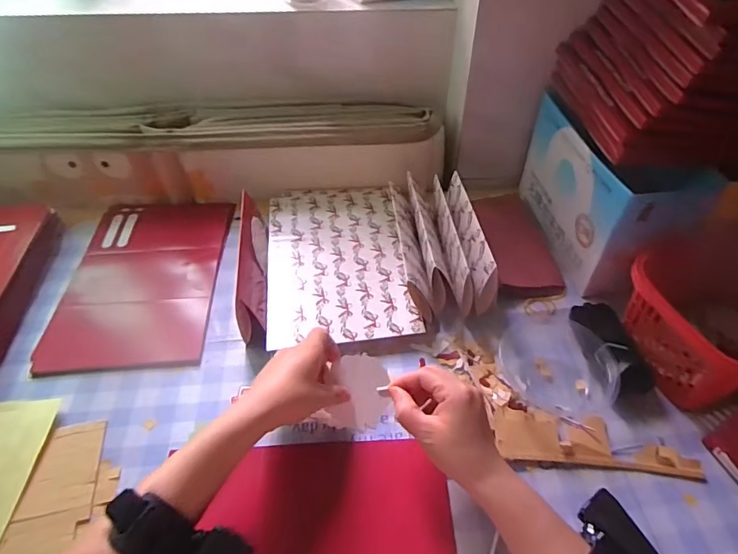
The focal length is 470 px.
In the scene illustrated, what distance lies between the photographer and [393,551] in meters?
0.397

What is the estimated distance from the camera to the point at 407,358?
520mm

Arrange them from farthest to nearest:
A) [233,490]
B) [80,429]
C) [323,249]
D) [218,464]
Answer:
[323,249] → [80,429] → [233,490] → [218,464]

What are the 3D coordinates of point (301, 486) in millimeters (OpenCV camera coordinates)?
(-61, 191, 433)

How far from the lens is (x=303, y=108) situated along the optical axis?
0.688 m

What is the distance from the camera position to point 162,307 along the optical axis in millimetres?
640

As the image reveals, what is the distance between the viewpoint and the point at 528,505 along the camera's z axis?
34.9 cm

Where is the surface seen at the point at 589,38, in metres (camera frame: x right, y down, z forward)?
(0.261, -0.281, 0.540)

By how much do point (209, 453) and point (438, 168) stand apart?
51.1cm

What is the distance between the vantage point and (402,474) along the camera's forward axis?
1.427ft

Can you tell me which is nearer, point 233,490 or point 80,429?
point 233,490

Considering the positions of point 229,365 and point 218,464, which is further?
point 229,365

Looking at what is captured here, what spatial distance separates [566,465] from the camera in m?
0.436

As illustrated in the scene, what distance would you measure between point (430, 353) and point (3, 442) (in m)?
0.418

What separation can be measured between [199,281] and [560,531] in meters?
0.542

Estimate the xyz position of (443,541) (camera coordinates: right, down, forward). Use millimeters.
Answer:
(64, 224, 398)

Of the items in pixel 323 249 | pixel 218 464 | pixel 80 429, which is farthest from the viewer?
pixel 323 249

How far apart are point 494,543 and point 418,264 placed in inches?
11.28

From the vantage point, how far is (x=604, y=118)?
0.481 metres

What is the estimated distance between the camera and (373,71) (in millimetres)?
849

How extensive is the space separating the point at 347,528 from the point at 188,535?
0.134m

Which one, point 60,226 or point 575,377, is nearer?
point 575,377

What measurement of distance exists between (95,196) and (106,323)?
0.206m
